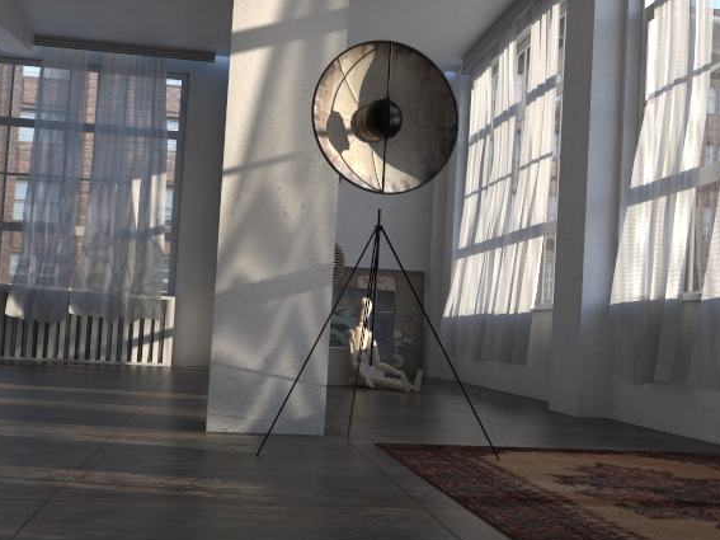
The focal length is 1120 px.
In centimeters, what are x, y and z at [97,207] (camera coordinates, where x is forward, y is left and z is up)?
(1413, 322, 77)

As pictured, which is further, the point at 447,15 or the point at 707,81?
the point at 447,15

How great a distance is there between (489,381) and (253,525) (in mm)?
9308

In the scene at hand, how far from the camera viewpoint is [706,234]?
683 cm

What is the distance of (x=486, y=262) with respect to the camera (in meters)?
11.8

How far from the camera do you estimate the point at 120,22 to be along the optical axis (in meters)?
13.3

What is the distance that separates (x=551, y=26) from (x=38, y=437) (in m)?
6.74

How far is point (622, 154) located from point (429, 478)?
15.0ft

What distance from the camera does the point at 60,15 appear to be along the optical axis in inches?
518

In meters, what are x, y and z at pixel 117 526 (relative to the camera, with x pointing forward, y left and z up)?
(2.94, 0.62, -0.66)

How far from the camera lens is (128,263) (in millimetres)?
13772

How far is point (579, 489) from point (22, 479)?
189 centimetres

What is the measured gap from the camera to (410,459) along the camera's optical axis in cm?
476

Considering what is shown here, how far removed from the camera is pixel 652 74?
7922 mm

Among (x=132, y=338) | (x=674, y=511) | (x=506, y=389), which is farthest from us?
(x=132, y=338)

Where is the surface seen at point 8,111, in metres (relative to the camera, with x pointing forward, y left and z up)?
(14.32, 4.34, 1.97)

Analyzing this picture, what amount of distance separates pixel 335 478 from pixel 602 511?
103 cm

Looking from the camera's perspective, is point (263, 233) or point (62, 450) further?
point (263, 233)

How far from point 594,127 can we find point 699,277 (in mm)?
1722

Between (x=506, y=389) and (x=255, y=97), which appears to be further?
(x=506, y=389)

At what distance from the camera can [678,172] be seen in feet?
22.9

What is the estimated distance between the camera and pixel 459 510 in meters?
3.44

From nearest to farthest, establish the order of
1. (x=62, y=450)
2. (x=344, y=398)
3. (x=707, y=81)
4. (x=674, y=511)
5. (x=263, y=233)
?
(x=674, y=511)
(x=62, y=450)
(x=263, y=233)
(x=707, y=81)
(x=344, y=398)
